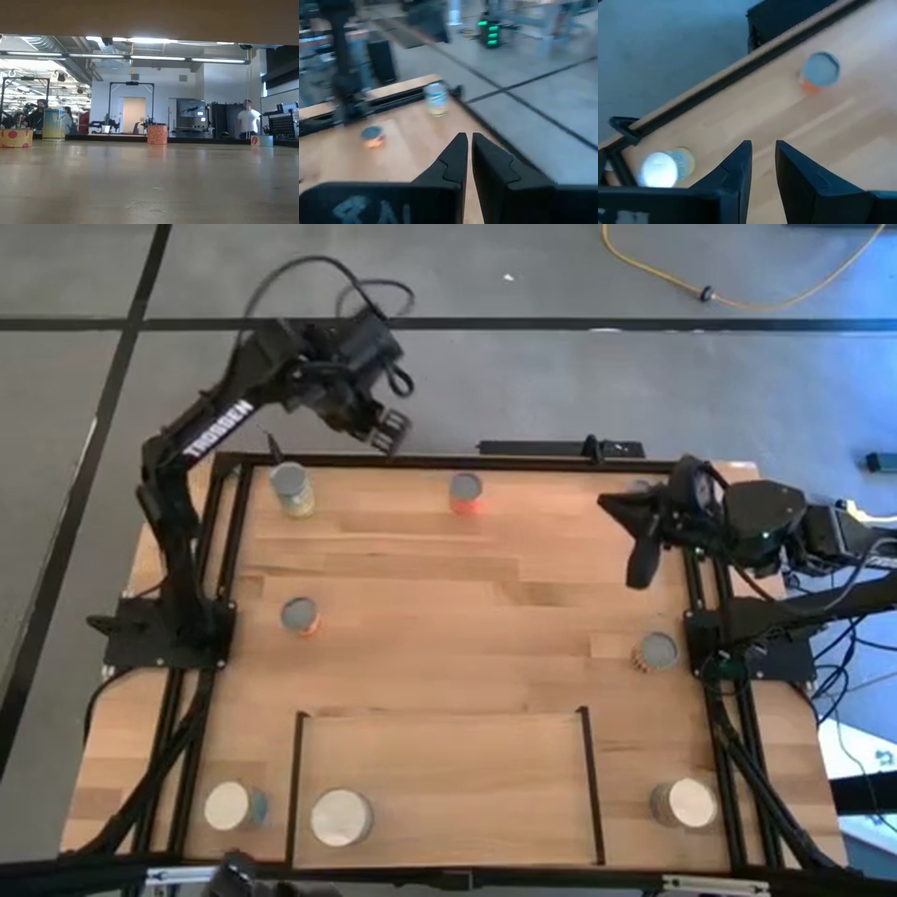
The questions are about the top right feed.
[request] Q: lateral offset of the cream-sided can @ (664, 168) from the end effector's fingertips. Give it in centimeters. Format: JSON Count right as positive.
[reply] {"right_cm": -13.8}
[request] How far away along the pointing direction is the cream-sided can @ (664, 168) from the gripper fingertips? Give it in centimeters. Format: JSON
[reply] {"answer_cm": 17.5}
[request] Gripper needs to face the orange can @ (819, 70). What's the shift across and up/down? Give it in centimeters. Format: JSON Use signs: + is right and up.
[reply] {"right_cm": 12.3, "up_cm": 0.6}
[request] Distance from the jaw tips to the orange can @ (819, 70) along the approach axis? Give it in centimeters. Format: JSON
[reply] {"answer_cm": 26.9}
